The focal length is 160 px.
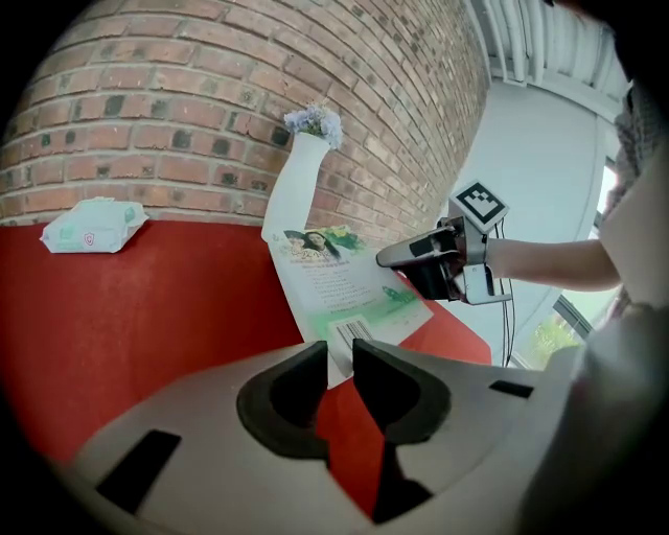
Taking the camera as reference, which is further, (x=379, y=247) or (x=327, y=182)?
(x=379, y=247)

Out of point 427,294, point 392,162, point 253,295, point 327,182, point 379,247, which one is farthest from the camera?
point 379,247

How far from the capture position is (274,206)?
0.302 meters

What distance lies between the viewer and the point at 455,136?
2.212 feet

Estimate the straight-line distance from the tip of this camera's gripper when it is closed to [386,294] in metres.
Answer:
0.096

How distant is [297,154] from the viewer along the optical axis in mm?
264

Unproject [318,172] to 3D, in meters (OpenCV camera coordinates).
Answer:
(-0.052, -0.259, 0.406)

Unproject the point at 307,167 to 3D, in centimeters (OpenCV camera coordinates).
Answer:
(-5.7, -19.3, 28.2)

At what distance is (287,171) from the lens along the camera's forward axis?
0.913ft

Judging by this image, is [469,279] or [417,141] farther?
[417,141]

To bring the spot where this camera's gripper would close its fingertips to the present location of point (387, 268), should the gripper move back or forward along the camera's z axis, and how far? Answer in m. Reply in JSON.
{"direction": "forward", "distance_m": 0.112}

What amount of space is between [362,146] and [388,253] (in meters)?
0.423

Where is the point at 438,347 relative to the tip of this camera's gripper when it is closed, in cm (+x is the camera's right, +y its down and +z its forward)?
(17.8, 9.8, 13.0)

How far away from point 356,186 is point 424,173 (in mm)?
490

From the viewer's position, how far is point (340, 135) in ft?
0.896

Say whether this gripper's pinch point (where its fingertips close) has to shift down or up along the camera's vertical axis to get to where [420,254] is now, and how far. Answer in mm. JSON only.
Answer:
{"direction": "up", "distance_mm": 66}

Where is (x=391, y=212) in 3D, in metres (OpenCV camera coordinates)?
(0.266, -0.254, 0.722)

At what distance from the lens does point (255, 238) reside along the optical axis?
12.78 inches

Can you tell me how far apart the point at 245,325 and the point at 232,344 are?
0.027 meters

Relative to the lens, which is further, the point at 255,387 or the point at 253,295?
the point at 253,295

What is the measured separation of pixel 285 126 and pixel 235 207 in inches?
8.81

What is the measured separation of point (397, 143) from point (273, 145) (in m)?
0.467

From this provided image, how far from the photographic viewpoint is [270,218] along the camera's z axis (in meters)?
0.314

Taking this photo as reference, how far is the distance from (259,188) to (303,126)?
179 millimetres

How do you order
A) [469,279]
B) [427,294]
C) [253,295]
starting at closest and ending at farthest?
[469,279], [253,295], [427,294]

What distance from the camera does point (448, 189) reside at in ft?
3.299

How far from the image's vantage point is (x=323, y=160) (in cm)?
39.2
